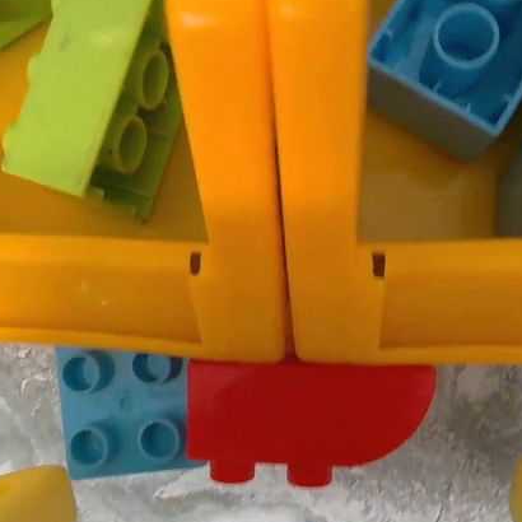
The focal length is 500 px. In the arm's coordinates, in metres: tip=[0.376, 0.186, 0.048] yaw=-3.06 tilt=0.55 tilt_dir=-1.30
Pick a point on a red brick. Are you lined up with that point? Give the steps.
Red brick: pixel (311, 418)
Spot straight below the gripper: (294, 480)
Error right in the picture ≈ 0.004 m
Error up in the picture ≈ 0.012 m
Picture right, in the arm's axes = (cos(yaw), sin(yaw)) = (cos(-3.06), sin(-3.06)) = (-0.997, -0.082)
Picture up, in the arm's axes = (-sin(yaw), cos(yaw)) = (0.082, -0.997)
Move = error right · picture right + error up · picture up = 0.004 · (-0.997, -0.082) + 0.012 · (0.082, -0.997) = (-0.003, -0.012) m
Goal = tip + move = (0.376, 0.186) + (-0.003, -0.012) = (0.373, 0.174) m
Distance to move = √((-0.003)² + (-0.012)²) = 0.012 m
Lined up (within 0.02 m)? 0.012 < 0.02, so yes
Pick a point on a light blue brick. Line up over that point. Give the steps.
Light blue brick: pixel (119, 409)
Spot straight below the gripper: (294, 480)
Error right in the picture ≈ -0.039 m
Error up in the picture ≈ 0.013 m
Picture right, in the arm's axes = (cos(yaw), sin(yaw)) = (cos(-3.06), sin(-3.06)) = (-0.997, -0.082)
Picture up, in the arm's axes = (-sin(yaw), cos(yaw)) = (0.082, -0.997)
Move = error right · picture right + error up · picture up = -0.039 · (-0.997, -0.082) + 0.013 · (0.082, -0.997) = (0.040, -0.010) m
Goal = tip + move = (0.376, 0.186) + (0.040, -0.010) = (0.416, 0.176) m
Distance to move = √(0.040² + (-0.010)²) = 0.041 m
Lined up already (within 0.02 m)? 0.041 ≥ 0.02, so no
